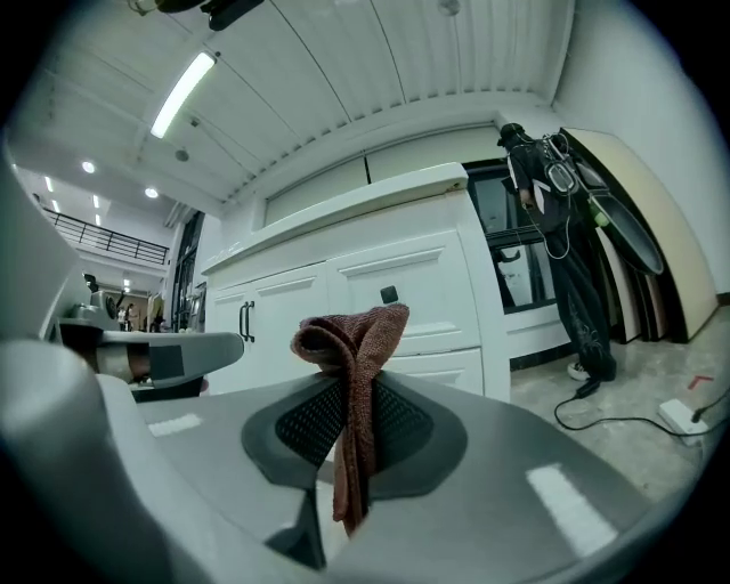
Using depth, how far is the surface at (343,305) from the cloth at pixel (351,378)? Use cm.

27.8 cm

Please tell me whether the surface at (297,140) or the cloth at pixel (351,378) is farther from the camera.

The surface at (297,140)

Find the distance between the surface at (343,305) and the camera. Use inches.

14.4 in

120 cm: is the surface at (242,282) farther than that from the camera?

No

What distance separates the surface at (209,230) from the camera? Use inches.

105.2 in

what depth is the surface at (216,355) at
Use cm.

11.3 cm

